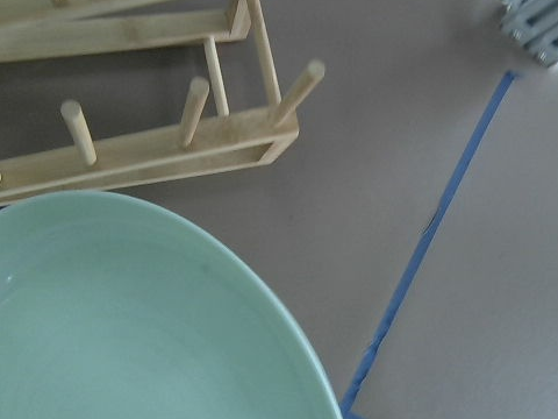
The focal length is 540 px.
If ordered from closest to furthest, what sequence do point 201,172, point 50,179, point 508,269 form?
point 50,179, point 201,172, point 508,269

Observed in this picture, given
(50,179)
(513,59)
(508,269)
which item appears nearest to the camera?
(50,179)

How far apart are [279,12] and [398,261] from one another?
8.57 inches

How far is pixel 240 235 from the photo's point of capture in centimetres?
39.6

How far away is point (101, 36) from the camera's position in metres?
0.398

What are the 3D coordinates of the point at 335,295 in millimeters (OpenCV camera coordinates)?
(42, 64, 404)

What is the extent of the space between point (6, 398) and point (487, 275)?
35.4cm

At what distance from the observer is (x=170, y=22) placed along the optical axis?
405 mm

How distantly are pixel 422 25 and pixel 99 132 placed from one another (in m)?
0.278

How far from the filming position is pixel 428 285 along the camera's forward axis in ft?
1.376

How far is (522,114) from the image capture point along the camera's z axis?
18.31 inches

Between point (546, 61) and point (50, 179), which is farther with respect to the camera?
point (546, 61)

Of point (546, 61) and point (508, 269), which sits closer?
point (508, 269)

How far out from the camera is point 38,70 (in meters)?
0.395

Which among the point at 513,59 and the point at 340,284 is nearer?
the point at 340,284

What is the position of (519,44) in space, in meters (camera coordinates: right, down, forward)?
(0.217, -0.149, 0.478)

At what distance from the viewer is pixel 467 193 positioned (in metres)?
0.440

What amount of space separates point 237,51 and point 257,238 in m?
0.147

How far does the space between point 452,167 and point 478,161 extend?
0.99 inches

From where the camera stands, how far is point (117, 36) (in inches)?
15.71

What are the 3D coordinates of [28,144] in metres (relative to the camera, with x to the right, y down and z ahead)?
(-0.172, -0.044, 0.386)

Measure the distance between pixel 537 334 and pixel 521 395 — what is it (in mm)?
51

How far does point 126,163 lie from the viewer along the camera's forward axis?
0.329 metres
